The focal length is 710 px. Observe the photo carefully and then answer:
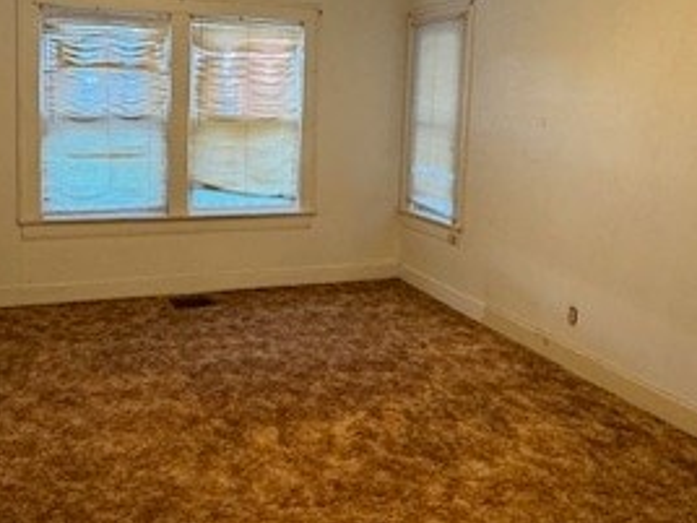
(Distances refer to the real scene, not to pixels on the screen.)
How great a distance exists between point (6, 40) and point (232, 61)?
1.48 meters

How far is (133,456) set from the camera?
9.45 feet

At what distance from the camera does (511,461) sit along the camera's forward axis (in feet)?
10.0

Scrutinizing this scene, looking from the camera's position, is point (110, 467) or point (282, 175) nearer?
point (110, 467)

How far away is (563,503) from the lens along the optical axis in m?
2.80

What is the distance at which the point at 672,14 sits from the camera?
326cm

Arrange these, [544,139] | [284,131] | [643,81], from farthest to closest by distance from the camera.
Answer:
[284,131], [544,139], [643,81]

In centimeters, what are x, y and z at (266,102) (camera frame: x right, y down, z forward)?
(-60, -116, 497)

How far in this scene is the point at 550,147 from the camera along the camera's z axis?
4071mm

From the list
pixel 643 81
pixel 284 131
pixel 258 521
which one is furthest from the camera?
pixel 284 131

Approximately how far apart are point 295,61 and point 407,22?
3.00ft

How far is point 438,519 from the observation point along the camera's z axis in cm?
265

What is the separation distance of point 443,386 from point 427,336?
2.33 ft

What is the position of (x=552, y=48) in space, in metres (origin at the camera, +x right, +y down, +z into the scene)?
(1.12, -1.21, 3.98)

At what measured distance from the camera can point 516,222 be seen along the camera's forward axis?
4.37m

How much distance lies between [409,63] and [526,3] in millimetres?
1289

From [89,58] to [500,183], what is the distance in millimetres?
2730

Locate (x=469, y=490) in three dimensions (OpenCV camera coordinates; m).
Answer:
(0.42, 0.81, 2.83)

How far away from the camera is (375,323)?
459cm

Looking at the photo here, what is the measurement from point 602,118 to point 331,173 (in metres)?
2.09

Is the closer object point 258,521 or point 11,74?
point 258,521

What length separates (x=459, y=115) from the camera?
188 inches

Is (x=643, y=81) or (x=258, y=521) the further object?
(x=643, y=81)
